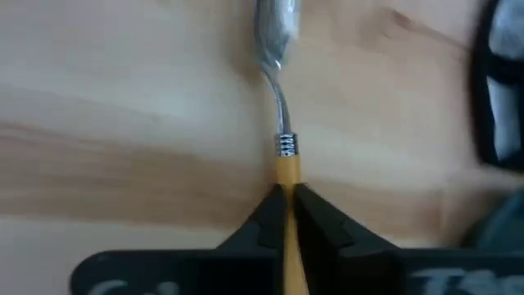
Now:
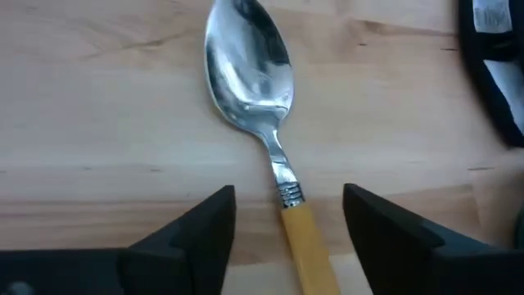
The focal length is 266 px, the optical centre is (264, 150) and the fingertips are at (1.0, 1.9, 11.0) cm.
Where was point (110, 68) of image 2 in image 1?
out of view
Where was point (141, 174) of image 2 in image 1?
[141, 117]
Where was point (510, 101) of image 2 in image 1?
[497, 123]
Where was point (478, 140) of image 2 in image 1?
[459, 152]
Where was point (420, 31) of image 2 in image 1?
[439, 36]
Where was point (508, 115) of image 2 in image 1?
[491, 135]
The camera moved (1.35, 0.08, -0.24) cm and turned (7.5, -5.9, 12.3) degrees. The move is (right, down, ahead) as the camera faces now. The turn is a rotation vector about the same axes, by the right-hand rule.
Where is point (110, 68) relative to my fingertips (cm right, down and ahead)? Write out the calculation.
Match in image 1: out of view, so can't triangulate
Depth ≈ 11.4 cm
Right of the camera = (x − centre x) × depth ÷ focal length = (110 − 264) × 11.4 ÷ 266 = -6.6 cm
Down from the camera = (y − centre y) × depth ÷ focal length = (68 − 150) × 11.4 ÷ 266 = -3.5 cm
Offset = (right, down, depth) − fingertips = (-6.6, -3.5, 11.4) − (1.0, 1.9, 11.0) = (-7.6, -5.4, 0.4) cm
Between the fingers? no
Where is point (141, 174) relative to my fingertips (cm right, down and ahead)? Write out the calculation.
Match in image 1: (141, 117)
Lens distortion: small
Corrected for the turn = (141, 117) rotated by (-7.5, 5.9, -12.3) degrees = (173, 175)
Parallax in x = 173 − 141 = 32 px
Pixels from centre = 173 − 264 = -91 px
Depth = (focal length × move right − pixels from centre × move ahead) ÷ parallax = (266 × 1.35 − (-91) × (-0.24)) ÷ 32 = (359.1 − 21.84) ÷ 32 = 337.26 ÷ 32 = 10.5 cm
Right of the camera = (x − centre x) × depth ÷ focal length = (141 − 264) × 10.5 ÷ 266 = -4.9 cm
Down from the camera = (y − centre y) × depth ÷ focal length = (174 − 150) × 10.5 ÷ 266 = 0.9 cm
Offset = (right, down, depth) − fingertips = (-4.9, 0.9, 10.5) − (1.0, 1.9, 11.0) = (-5.9, -1.0, -0.5) cm
Between the fingers? no
